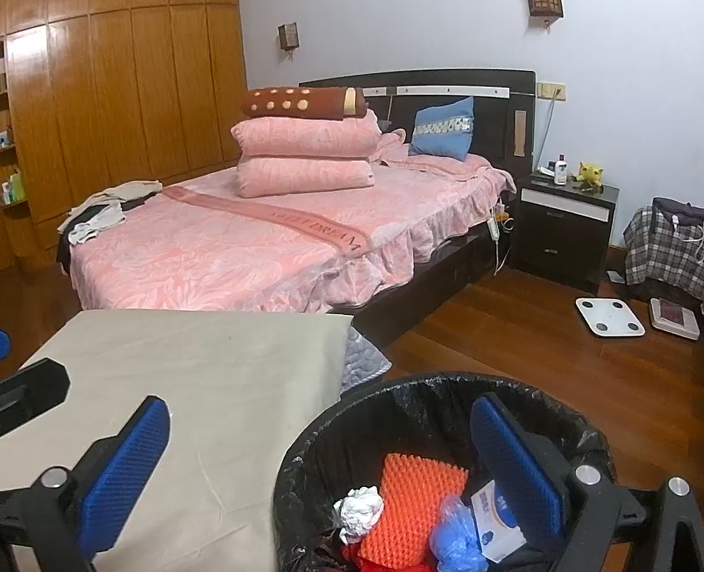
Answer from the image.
Given the bin at pixel (x=320, y=448) and the wooden wardrobe at pixel (x=87, y=118), return the one farther from the camera. The wooden wardrobe
Check whether the distance from the camera to pixel (x=187, y=451) is below 0.2 m. No
Does pixel (x=569, y=325) appear closer to the camera than pixel (x=269, y=16) in this picture? Yes
camera to pixel (x=347, y=443) distance pls 0.41 m
Camera-to-pixel (x=581, y=245) range? 1.53 m
The wooden wardrobe at pixel (x=87, y=118) is how far from the bin at pixel (x=320, y=448)? 3.30 m
Where along the depth axis is pixel (x=581, y=159), counting from the camera? 1.68 m
